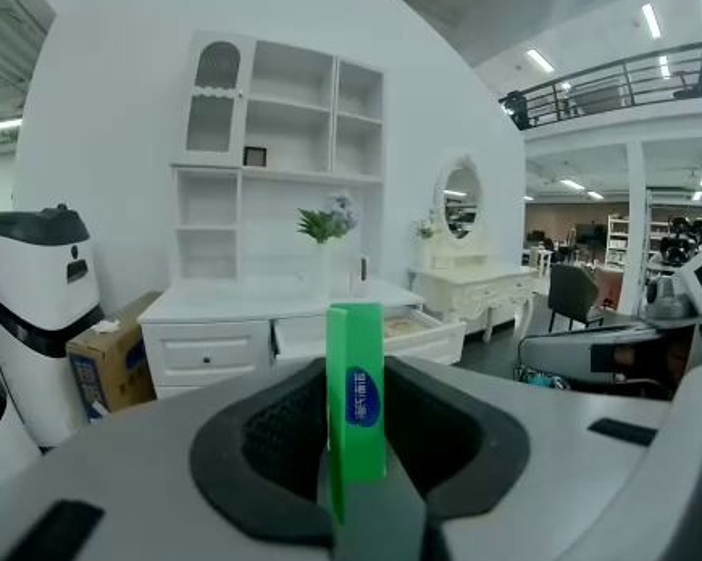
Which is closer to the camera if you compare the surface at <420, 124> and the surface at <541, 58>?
The surface at <420, 124>.
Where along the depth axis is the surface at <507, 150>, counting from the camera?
1967 mm.
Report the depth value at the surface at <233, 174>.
948 mm.
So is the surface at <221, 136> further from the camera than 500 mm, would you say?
Yes.
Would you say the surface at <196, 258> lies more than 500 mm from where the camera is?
Yes.
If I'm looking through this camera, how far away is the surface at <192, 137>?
792 mm.
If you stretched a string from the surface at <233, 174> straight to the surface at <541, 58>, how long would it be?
5748 mm.
